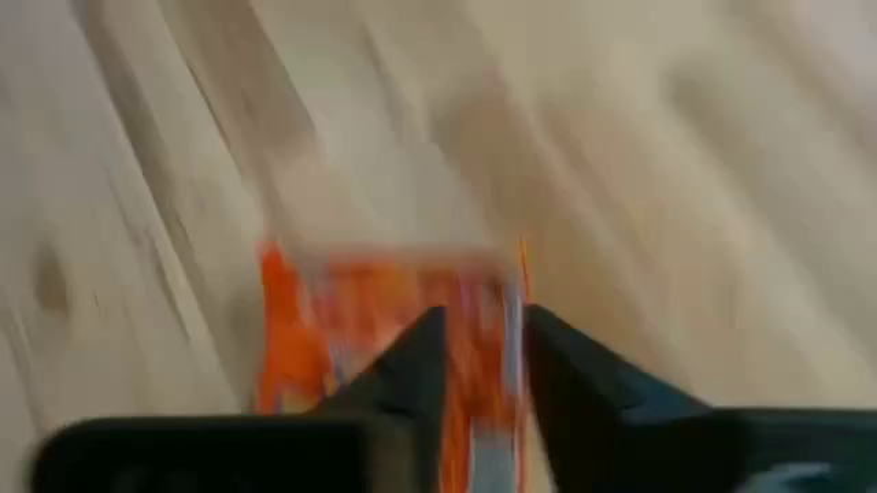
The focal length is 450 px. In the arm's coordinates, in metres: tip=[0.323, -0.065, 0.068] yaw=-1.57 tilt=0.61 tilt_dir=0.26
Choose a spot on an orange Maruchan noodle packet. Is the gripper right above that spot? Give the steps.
Orange Maruchan noodle packet: at (339, 314)
Going straight down, the gripper lands at: (499, 329)
Offset right in the picture ~ -0.056 m
Offset up in the picture ~ 0.005 m
Picture right, in the arm's axes = (cos(yaw), sin(yaw)) = (cos(-1.57), sin(-1.57)) = (0.001, -1.000)
Picture up, in the arm's axes = (-sin(yaw), cos(yaw)) = (1.000, 0.001)
Move = offset right * picture right + offset up * picture up = -0.056 * (0.001, -1.000) + 0.005 * (1.000, 0.001) = (0.005, 0.056) m
Target = tip + move = (0.323, -0.065) + (0.005, 0.056) = (0.328, -0.009) m
Length of the move = sqrt(0.005**2 + 0.056**2) = 0.056 m
Lined up (within 0.02 m)? 0.056 >= 0.02, so no
